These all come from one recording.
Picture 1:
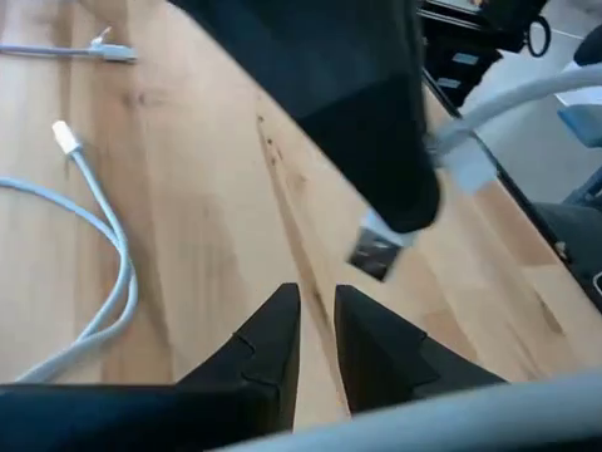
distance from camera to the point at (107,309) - 18.4 cm
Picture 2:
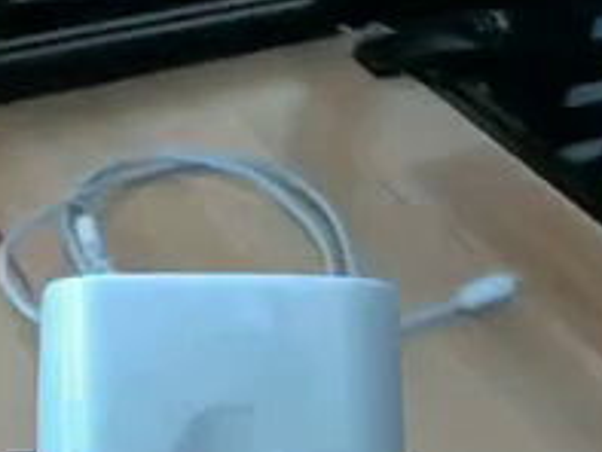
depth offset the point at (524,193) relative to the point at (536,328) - 6.6 cm
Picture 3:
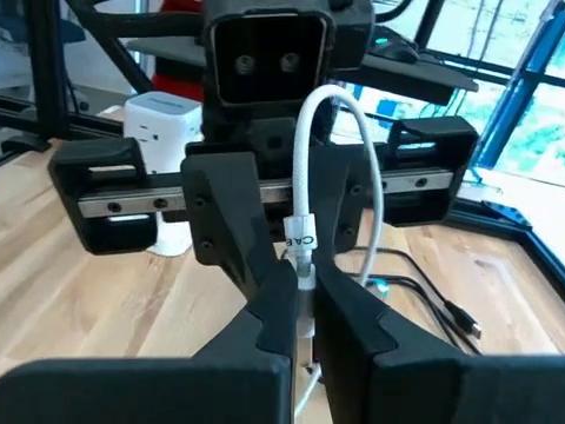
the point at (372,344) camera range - 6.2 cm
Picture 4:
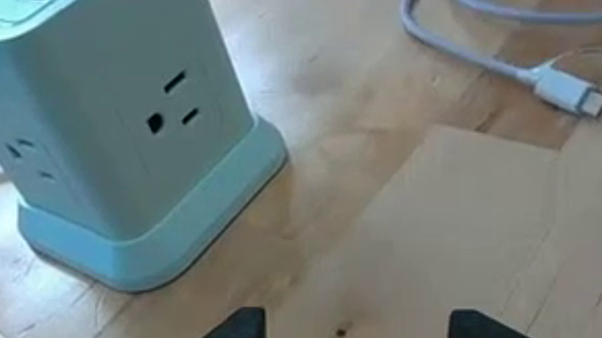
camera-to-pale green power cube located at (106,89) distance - 18.5 cm
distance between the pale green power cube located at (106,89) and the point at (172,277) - 6.1 cm
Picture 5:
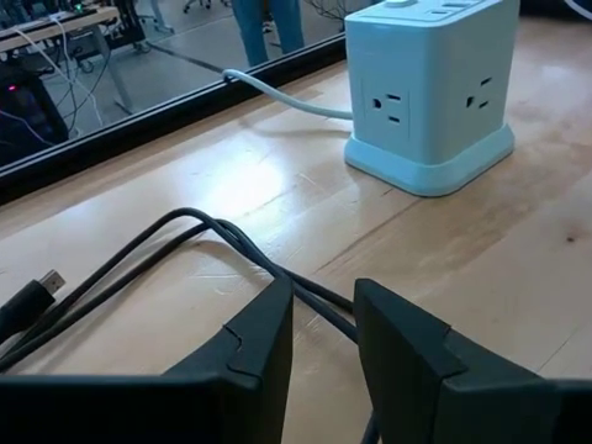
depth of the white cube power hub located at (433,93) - 19.4 cm
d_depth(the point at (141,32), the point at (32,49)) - 150.3 cm
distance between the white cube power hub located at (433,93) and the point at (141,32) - 443.8 cm
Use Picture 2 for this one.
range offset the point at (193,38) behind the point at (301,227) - 8.8 cm
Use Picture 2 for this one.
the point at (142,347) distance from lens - 8.0 cm
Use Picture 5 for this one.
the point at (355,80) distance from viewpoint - 22.9 cm
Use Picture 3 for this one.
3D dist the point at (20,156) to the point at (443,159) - 53.6 cm
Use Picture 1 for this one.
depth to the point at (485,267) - 30.3 cm
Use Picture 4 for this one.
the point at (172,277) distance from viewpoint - 20.8 cm
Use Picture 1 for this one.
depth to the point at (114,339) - 17.7 cm
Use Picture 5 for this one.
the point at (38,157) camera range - 31.5 cm
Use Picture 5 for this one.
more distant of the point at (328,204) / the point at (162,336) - the point at (328,204)
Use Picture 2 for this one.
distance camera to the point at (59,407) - 7.9 cm
